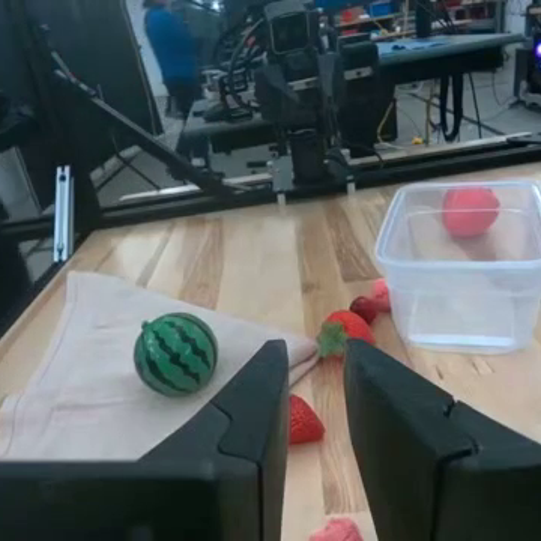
* **the green striped ball at 175,347 est. width:** 0.06 metres
* **the red berry at 362,305 depth:** 0.43 metres
* **the small strawberry at 305,423 distance from viewpoint:** 0.31 metres
